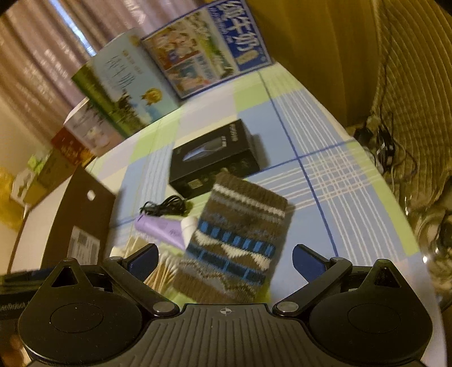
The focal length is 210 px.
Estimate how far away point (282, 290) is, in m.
0.193
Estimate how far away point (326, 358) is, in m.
0.034
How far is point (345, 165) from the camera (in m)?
0.242
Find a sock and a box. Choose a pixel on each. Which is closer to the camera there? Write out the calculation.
Sock: at (225, 264), depth: about 20.9 cm
Box: at (68, 224), depth: about 28.2 cm
Compare the depths: 20.9 < 28.2
Closer: sock
